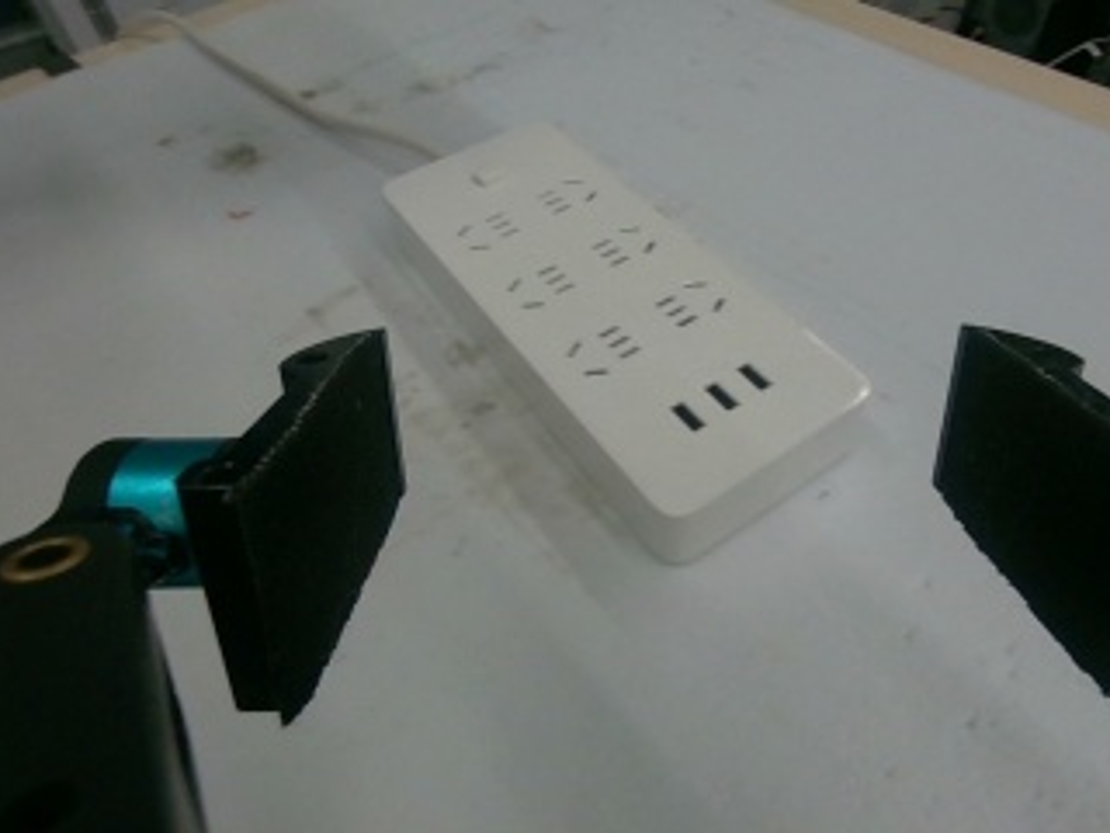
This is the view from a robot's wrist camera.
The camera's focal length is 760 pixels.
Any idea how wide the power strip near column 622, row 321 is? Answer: 4 inches.
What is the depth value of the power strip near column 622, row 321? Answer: 11 inches.
